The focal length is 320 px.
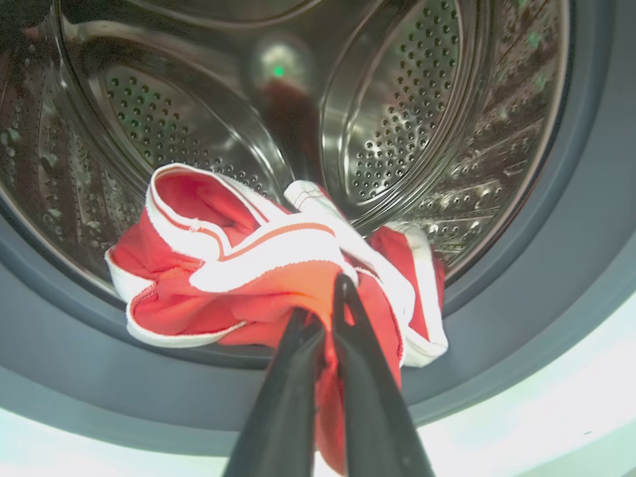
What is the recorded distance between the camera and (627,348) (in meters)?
0.175

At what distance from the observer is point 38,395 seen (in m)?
0.159

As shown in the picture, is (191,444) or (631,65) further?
(191,444)

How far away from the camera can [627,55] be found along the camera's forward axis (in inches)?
4.00

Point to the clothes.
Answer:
(248, 265)

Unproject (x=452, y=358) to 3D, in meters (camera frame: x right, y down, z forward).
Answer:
(0.080, 0.071, 0.183)

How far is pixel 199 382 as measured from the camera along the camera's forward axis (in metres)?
0.210

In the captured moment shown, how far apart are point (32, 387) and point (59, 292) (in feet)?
0.214

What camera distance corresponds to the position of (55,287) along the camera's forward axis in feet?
0.667

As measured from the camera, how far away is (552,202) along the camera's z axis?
145 mm

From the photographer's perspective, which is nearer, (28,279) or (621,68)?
(621,68)

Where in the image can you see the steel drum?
[401, 120]

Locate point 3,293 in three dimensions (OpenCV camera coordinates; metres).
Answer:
(-0.168, 0.029, 0.169)

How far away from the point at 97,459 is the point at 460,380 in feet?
0.760

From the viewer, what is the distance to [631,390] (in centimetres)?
17.7

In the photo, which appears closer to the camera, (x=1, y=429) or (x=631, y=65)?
(x=631, y=65)

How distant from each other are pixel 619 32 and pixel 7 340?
0.950 ft

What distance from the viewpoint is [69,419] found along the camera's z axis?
0.553 feet

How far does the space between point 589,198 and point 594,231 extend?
1.5cm
